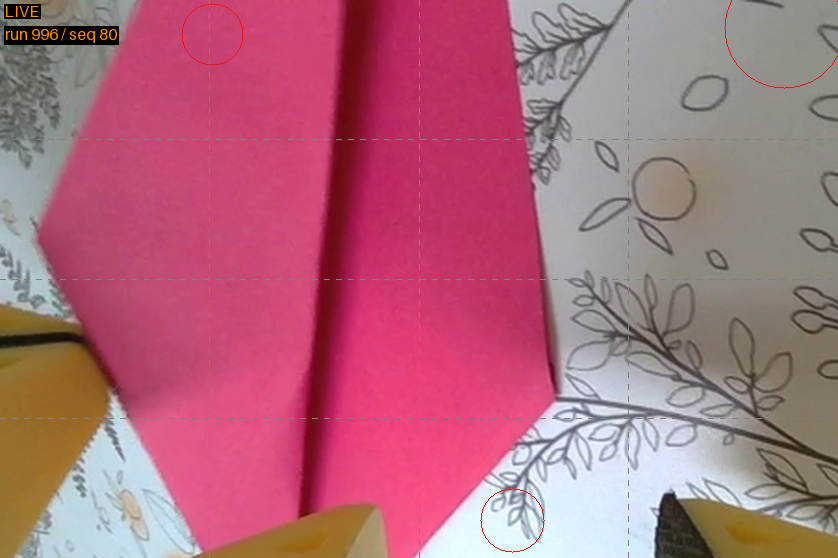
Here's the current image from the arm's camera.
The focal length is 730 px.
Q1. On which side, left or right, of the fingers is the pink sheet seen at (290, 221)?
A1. My answer: left.

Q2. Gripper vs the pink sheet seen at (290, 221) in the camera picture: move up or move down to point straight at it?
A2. Up.

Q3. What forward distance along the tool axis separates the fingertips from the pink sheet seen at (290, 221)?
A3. Close to 57 mm.

